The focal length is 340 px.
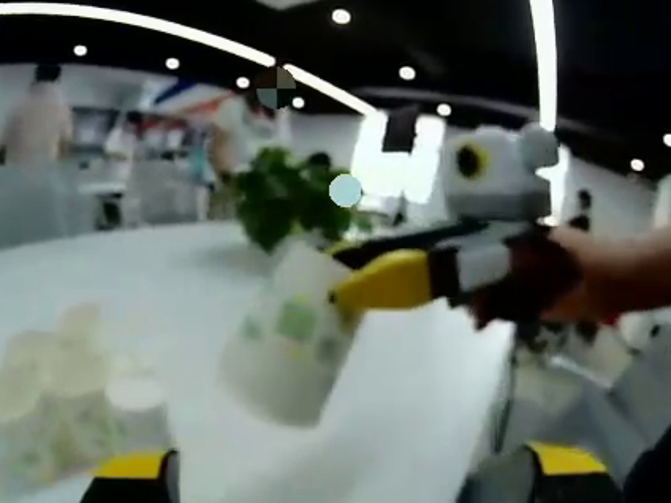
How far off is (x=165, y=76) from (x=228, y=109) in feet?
14.548

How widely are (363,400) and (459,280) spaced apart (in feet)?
0.896

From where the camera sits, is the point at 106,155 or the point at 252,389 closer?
the point at 252,389

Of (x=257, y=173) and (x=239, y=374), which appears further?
(x=257, y=173)

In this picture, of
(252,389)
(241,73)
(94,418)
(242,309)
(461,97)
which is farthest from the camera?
(241,73)

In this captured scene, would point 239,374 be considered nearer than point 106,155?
Yes

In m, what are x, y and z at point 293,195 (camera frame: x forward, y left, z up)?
(0.746, 0.093, 0.127)

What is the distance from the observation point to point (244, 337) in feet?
0.524

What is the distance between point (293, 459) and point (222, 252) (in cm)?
76.0

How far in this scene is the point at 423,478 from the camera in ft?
0.871

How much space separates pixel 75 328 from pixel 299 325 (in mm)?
279

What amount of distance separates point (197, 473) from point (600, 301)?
0.365 metres

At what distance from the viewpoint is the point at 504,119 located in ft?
15.614

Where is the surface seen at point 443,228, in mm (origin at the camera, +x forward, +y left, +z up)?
(235, -78, 18)

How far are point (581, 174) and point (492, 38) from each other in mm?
2733

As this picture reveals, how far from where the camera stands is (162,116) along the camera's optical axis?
15.142 ft

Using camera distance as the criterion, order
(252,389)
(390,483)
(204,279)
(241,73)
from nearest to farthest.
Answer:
(252,389) → (390,483) → (204,279) → (241,73)

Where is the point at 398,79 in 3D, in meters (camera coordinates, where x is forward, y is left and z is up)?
(4.732, -0.940, 2.719)

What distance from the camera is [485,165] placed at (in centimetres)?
21.1

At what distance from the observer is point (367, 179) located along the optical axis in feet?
19.415

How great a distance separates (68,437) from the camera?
178 mm

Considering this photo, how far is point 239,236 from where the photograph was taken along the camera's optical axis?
1.189 meters

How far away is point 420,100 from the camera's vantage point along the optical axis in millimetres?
5109
